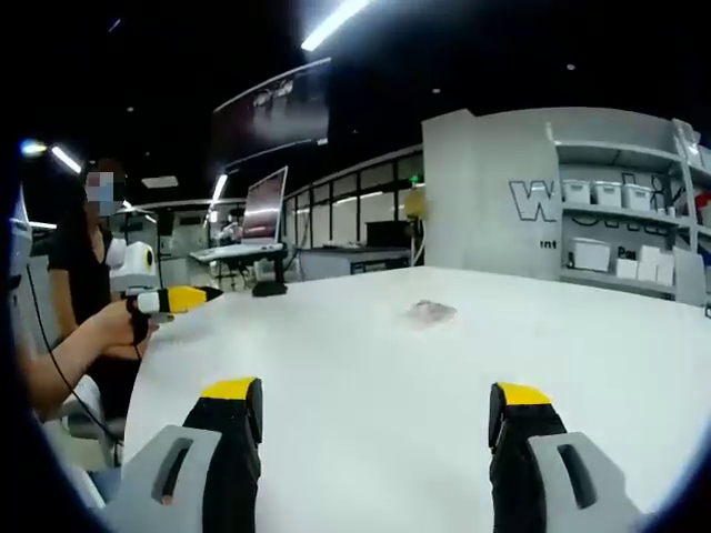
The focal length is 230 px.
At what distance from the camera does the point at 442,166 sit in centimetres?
263.9

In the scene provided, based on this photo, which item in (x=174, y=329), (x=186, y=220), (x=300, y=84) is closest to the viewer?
(x=174, y=329)

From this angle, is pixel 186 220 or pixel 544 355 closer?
pixel 544 355

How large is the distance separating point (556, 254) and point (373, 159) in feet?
11.852

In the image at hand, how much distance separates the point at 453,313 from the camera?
448mm

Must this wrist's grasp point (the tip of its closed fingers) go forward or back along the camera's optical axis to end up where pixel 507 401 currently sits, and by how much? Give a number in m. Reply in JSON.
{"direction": "back", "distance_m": 0.049}

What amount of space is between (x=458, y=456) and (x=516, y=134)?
10.467 feet

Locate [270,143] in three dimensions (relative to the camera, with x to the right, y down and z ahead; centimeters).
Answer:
(-32.2, -43.2, 62.6)

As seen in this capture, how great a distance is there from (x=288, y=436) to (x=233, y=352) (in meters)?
0.179

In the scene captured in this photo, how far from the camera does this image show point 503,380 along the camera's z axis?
21.1cm

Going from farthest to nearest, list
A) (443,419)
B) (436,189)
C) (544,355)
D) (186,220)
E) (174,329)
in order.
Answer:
1. (186,220)
2. (436,189)
3. (174,329)
4. (544,355)
5. (443,419)

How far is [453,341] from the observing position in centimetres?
32.6

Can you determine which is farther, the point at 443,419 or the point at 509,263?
the point at 509,263

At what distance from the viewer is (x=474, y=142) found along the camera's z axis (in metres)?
2.368

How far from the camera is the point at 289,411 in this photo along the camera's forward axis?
0.576ft

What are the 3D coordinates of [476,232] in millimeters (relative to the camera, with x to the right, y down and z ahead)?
(1237, -504, 2483)

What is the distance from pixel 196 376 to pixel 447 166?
307.5cm

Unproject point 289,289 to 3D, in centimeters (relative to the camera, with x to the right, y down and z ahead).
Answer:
(-24.3, 4.0, 68.3)

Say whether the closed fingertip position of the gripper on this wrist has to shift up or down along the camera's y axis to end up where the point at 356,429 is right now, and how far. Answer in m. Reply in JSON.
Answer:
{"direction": "down", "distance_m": 0.069}

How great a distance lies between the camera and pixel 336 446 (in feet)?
0.457

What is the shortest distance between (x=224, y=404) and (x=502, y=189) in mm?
2990

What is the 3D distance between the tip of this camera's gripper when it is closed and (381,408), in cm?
8.8

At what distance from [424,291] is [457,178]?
2432 mm

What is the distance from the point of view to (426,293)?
0.630m

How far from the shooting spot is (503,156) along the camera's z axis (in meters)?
2.226

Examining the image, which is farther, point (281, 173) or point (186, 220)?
point (186, 220)

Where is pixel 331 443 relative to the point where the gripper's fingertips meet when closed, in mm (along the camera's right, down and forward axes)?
(-40, 71, 14)
